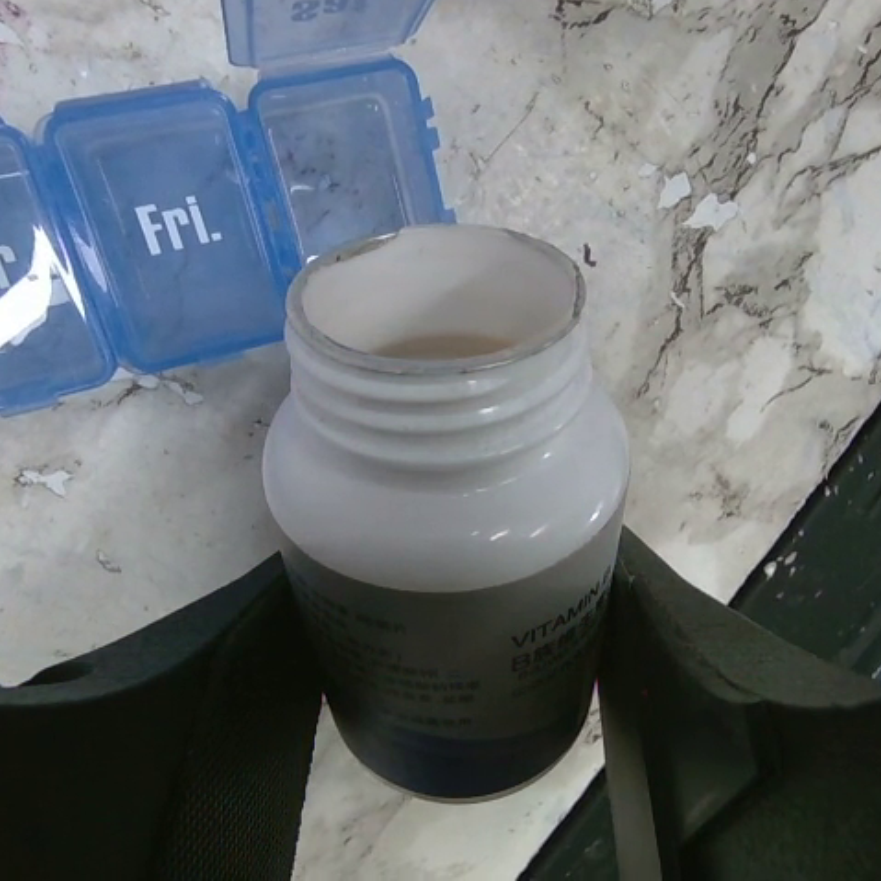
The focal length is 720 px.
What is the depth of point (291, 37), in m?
0.10
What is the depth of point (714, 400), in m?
0.17
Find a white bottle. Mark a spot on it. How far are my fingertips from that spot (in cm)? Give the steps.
Where the fingertips would meet: pixel (464, 539), depth ~ 14.9 cm
White bottle: pixel (446, 453), depth ~ 7.9 cm
Ahead = object depth - fingertip depth = 7.9 - 14.9 = -7.0 cm
Right of the fingertips ~ 0.1 cm
Down from the fingertips ~ -1.8 cm
Straight-line distance = sqrt(ahead**2 + right**2 + down**2) = sqrt((-7.0)**2 + 0.1**2 + (-1.8)**2) = 7.2 cm
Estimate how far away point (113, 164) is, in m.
0.10
